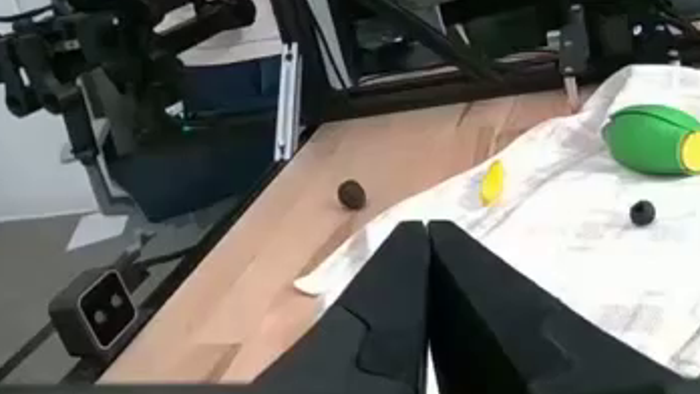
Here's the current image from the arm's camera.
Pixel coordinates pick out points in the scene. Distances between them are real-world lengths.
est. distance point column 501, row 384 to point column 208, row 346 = 0.408 m
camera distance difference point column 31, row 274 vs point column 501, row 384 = 2.787 m
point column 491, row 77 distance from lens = 0.740 m
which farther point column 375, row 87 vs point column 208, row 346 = Point column 375, row 87
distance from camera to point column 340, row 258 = 0.510 m
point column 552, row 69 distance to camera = 0.714 m
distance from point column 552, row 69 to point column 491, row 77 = 0.068 m
